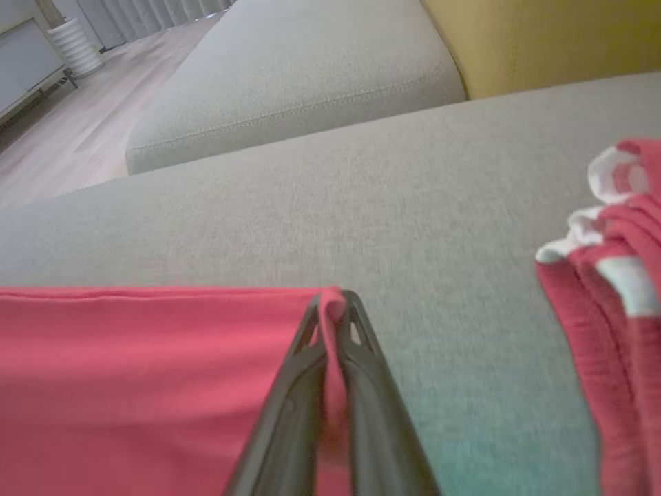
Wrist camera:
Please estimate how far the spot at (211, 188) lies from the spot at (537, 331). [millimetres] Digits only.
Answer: 271
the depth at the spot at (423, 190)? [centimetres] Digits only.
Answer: 23.0
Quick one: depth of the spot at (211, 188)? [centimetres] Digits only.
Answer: 30.9
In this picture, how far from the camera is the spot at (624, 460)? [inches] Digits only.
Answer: 3.9
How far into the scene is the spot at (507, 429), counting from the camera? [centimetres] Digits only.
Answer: 12.4
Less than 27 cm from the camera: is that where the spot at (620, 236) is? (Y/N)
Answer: Y
